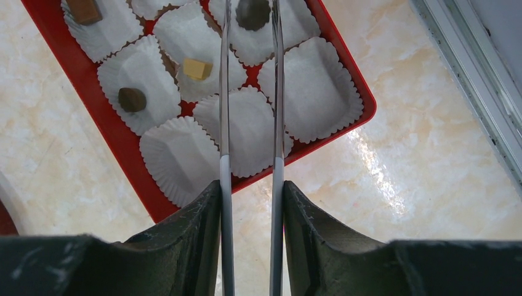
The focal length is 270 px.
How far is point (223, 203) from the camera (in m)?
0.130
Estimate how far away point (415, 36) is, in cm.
23.1
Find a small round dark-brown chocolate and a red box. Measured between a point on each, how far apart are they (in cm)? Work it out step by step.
Small round dark-brown chocolate: at (131, 97), depth: about 25.8 cm
Red box: at (46, 12), depth: about 22.7 cm
Gap in the image plane: about 8.9 cm
Depth gap = 25.8 - 22.7 = 3.1 cm
Total distance = sqrt(gap in the image plane^2 + depth gap^2) = sqrt(8.9^2 + 3.1^2) = 9.4 cm
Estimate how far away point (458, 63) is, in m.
0.231
